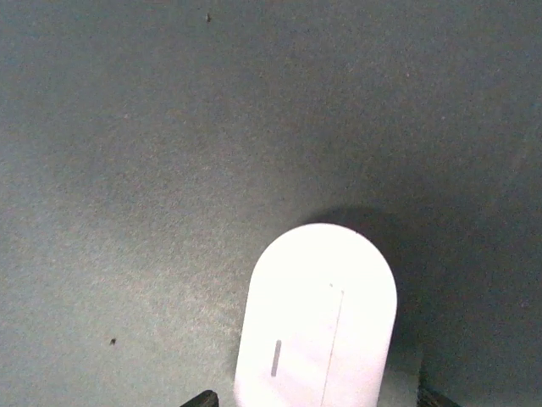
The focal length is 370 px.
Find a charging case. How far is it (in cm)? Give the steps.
Location: (321, 309)
Endpoints: (246, 309), (391, 331)
Apparent size = √((391 - 246)² + (331 - 309)²) = 147 px
Real size ≈ 4.0 cm
Depth = focal length · real size / apparent size = 370 · 4.0 / 147 = 10.1 cm
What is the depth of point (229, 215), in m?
0.117
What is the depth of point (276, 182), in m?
0.114
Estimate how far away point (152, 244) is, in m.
0.122
